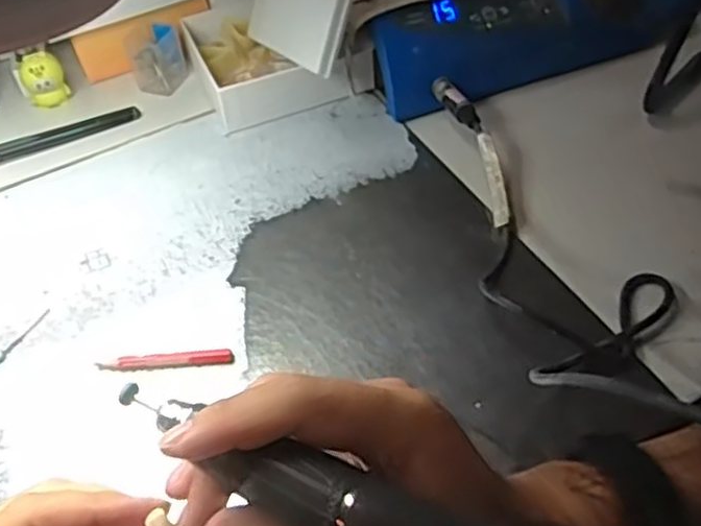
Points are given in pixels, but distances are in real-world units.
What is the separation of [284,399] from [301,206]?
0.882 ft

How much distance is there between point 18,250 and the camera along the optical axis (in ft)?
1.585

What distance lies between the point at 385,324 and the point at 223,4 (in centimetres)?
33.4

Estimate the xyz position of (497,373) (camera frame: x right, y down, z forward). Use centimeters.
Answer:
(7.8, 5.8, 40.0)

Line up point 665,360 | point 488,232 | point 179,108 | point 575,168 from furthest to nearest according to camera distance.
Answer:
point 179,108, point 575,168, point 488,232, point 665,360

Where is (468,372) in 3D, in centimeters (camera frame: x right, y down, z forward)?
(6.3, 5.8, 40.3)

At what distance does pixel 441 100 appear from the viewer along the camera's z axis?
20.76 inches

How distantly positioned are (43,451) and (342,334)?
0.170m

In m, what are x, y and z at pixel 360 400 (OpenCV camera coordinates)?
(0.003, 0.044, 0.241)

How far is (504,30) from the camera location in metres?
0.543

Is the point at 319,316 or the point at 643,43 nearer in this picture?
the point at 319,316

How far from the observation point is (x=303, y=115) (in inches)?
21.89

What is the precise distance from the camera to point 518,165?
51.1 cm

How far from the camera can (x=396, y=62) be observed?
20.48 inches

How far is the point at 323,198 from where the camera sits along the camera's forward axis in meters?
0.494

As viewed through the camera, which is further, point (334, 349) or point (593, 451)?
point (334, 349)

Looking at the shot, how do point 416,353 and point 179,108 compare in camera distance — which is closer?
point 416,353

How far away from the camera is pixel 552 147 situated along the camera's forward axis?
1.729ft

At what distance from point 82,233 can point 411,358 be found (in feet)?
0.789

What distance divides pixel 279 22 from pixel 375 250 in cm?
20.5

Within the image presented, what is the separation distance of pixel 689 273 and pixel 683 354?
0.187 feet

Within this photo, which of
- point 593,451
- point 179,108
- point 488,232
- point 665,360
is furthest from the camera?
point 179,108

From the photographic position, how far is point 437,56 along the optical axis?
1.733 ft
